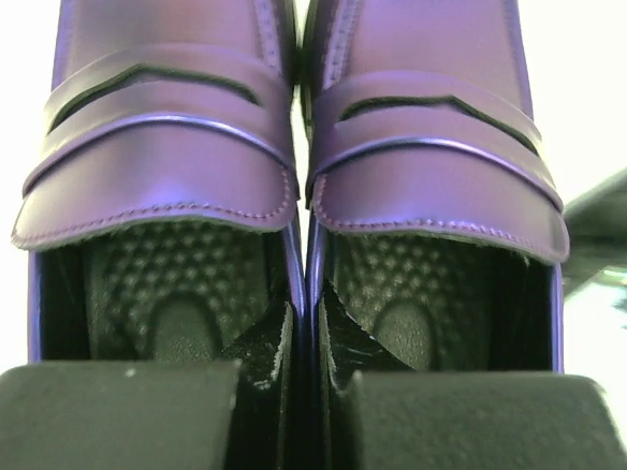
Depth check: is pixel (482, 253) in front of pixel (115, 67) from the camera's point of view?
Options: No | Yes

No

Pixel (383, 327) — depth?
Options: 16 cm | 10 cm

16 cm

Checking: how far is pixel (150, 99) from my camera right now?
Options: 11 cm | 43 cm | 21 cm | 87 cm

11 cm

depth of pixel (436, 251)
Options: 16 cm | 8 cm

16 cm

